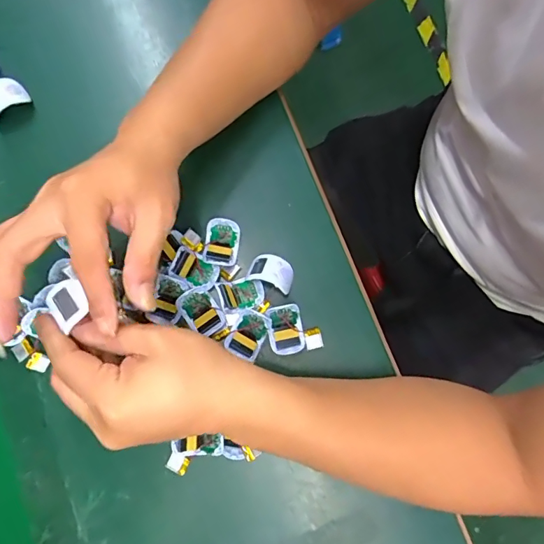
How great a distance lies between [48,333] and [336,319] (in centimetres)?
23.5

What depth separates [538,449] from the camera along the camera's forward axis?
0.302 metres

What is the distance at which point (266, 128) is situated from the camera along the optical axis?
0.430m

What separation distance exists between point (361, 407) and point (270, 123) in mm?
273

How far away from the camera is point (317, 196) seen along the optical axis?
1.402 ft

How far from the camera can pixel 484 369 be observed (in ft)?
1.817

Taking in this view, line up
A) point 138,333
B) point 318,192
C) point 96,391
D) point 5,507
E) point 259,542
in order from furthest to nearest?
1. point 5,507
2. point 318,192
3. point 259,542
4. point 138,333
5. point 96,391

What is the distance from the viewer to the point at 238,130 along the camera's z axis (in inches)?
16.83

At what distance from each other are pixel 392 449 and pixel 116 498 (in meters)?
0.234

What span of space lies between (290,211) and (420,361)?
0.257 meters

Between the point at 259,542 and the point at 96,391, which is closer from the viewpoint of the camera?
the point at 96,391

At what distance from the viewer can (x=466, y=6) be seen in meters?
0.289

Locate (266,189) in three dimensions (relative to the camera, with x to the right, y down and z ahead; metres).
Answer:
(-0.005, -0.078, 0.429)

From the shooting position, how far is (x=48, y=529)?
365mm

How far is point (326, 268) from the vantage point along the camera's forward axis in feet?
1.384

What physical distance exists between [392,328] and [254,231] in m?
0.256

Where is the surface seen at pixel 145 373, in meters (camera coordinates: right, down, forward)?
(-0.077, 0.062, 0.273)

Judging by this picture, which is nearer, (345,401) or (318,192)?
(345,401)

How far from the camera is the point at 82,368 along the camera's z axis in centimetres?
27.2

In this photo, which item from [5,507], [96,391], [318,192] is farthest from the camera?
[5,507]

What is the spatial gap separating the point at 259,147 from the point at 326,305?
6.46 inches

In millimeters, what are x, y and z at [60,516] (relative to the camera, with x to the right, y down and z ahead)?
(-174, 201, 370)

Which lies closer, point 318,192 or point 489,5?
point 489,5
